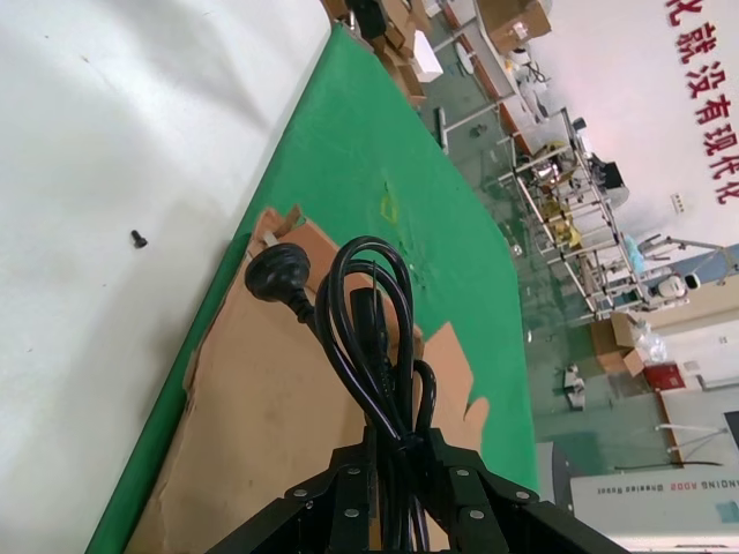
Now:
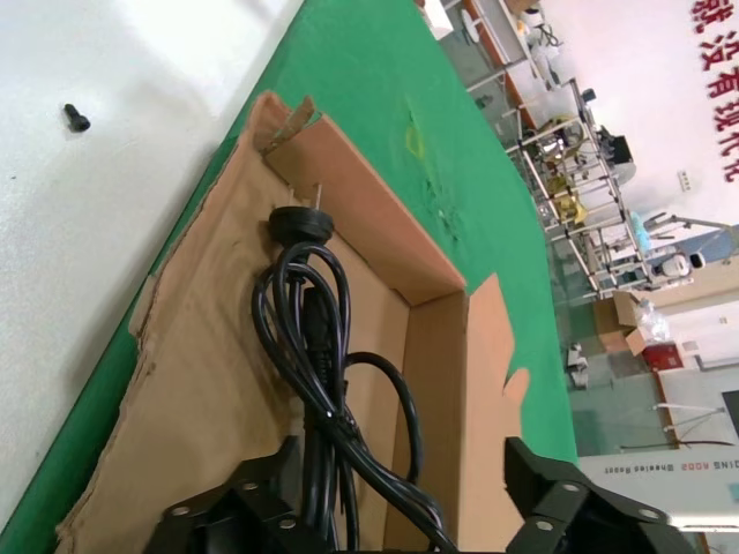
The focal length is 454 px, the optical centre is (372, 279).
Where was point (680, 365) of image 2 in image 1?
[682, 385]
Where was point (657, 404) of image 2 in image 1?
[660, 425]
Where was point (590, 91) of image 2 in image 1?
[581, 120]
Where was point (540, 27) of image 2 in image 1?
[528, 65]
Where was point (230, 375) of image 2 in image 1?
[239, 409]
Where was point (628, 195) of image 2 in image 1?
[622, 218]
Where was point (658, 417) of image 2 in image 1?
[661, 437]
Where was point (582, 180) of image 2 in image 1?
[577, 204]
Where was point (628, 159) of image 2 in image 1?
[620, 184]
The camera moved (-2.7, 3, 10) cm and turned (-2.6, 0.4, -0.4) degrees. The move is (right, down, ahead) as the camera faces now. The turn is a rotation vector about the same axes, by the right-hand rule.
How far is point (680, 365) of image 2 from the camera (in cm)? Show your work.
In image 1: (682, 385)
Lens distortion: small
Corrected for the turn = (682, 385) rotated by (2.6, -0.4, 0.4) degrees = (674, 365)
Disparity in x = 674 − 680 = -6 px, too small to triangulate
Depth by eye ≈ 579.8 cm
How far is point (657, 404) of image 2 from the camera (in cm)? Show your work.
In image 1: (660, 425)
Lens distortion: small
Corrected for the turn = (660, 425) rotated by (2.6, -0.4, 0.4) degrees = (651, 404)
Disparity in x = 651 − 657 = -6 px, too small to triangulate
Depth by eye ≈ 594.4 cm
